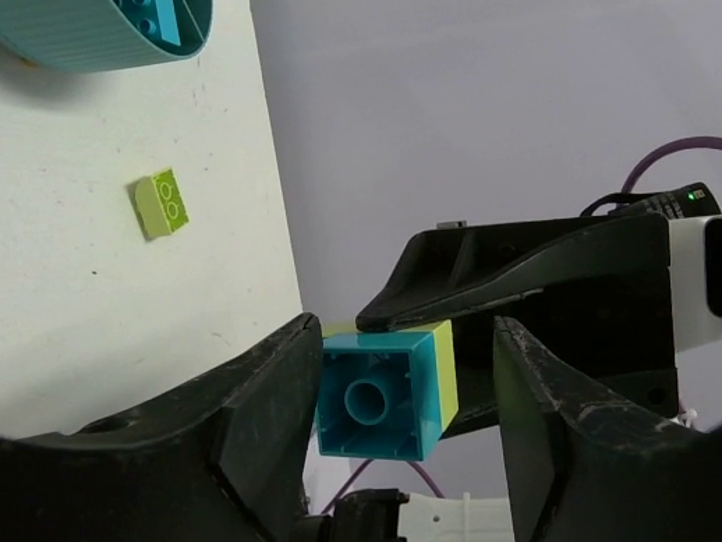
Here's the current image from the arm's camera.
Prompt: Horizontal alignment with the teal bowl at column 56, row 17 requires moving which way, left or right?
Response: left

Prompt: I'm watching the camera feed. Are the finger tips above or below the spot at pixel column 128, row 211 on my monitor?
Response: below

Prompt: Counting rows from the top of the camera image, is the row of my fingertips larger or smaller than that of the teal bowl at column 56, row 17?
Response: larger

